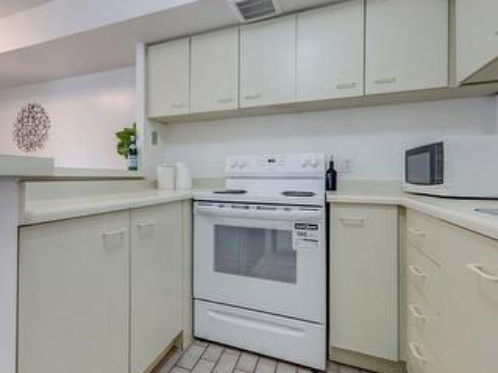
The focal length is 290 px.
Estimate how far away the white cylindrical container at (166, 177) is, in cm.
215.6
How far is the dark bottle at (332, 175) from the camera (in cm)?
193.8
